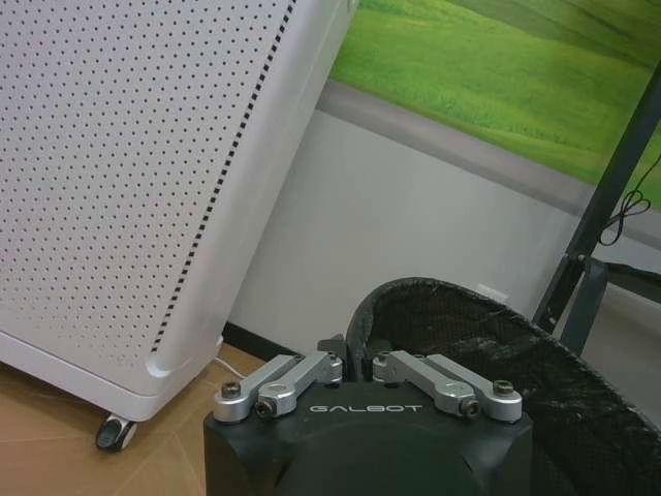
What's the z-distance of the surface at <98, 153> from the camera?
Around 57.6 cm.
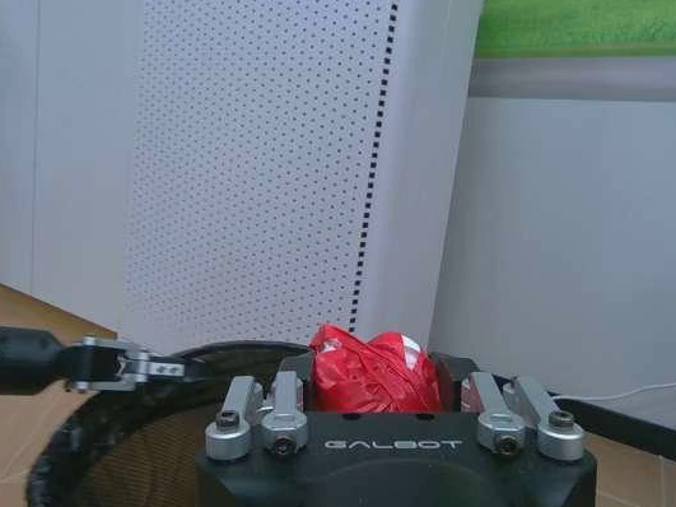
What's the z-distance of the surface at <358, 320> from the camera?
Around 72.7 cm.
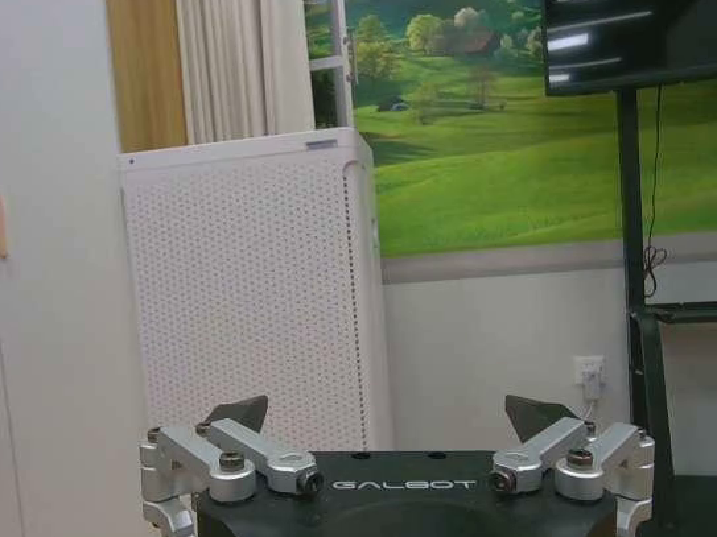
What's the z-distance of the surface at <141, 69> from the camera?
Around 137.2 cm.
